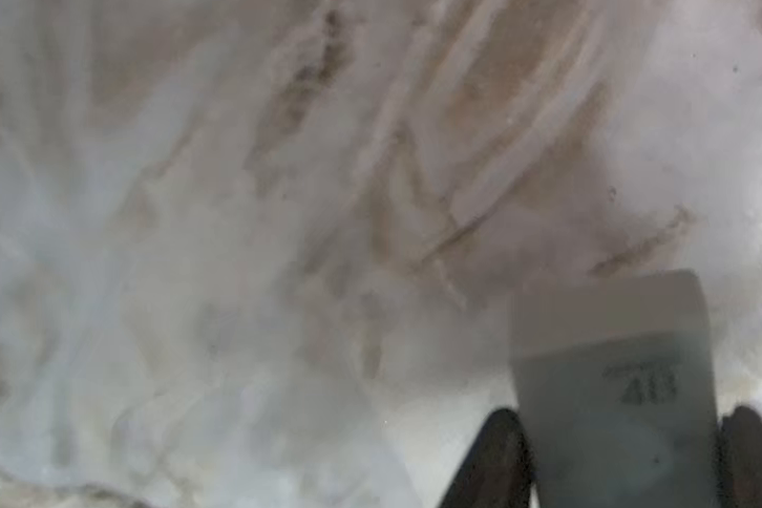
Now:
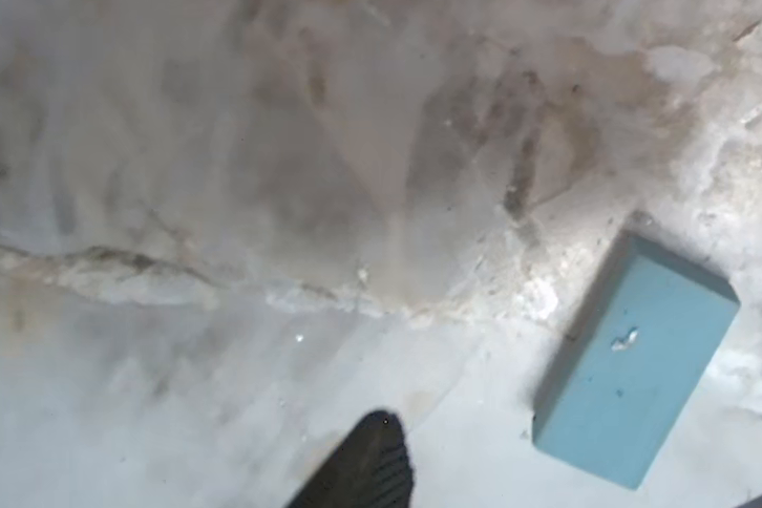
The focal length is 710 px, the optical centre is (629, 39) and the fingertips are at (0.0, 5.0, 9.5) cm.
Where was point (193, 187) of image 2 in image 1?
[212, 440]
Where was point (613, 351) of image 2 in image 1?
out of view
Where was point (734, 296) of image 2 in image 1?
out of view
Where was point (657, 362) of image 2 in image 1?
out of view
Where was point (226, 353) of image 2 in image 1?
out of view
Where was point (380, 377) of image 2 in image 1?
out of view
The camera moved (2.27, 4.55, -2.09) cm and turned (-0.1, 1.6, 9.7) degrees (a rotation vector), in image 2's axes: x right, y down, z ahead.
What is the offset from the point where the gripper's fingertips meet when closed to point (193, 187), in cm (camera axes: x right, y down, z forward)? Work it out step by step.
Same point in image 1: (212, 440)
Lens distortion: small
With the camera's turn undone = (212, 440) rotated by (0.1, -1.6, -9.7) degrees = (261, 512)
Parallax in y = 512 − 187 = 325 px
Pixels from centre = 512 − 39 = 473 px
Depth = (focal length × move down − pixels from centre × move ahead) ÷ parallax = (710 × 4.55 − 473 × (-2.09)) ÷ 325 = (3230.5 − (-988.57)) ÷ 325 = 4219.07 ÷ 325 = 13.0 cm
Right of the camera ≈ -8.0 cm
Down from the camera ≈ 2.5 cm
Offset = (right, down, depth) − fingertips = (-8.0, 2.5, 13.0) − (0.0, 5.0, 9.5) = (-8.0, -2.5, 3.5) cm
Between the fingers? no
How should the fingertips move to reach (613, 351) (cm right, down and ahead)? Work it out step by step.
Same point in image 1: out of view, so can't triangulate
Depth by eye ≈ 14.0 cm
Right of the camera ≈ -0.3 cm
Down from the camera ≈ 5.7 cm
Offset = (right, down, depth) − fingertips = (-0.3, 5.7, 14.0) − (0.0, 5.0, 9.5) = (-0.3, 0.7, 4.5) cm
Between the fingers? no
